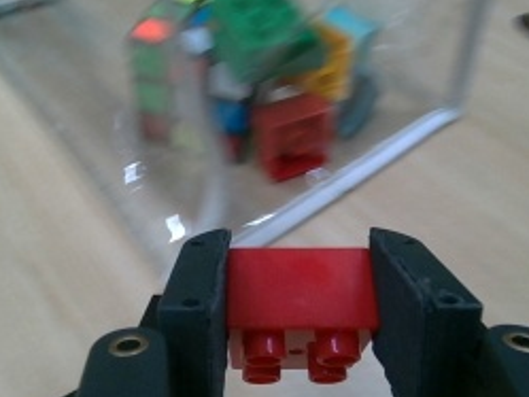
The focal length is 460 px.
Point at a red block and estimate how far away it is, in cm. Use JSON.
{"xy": [302, 321], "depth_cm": 8.8}
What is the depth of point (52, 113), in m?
0.244
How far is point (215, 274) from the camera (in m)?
0.081
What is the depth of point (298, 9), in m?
0.191
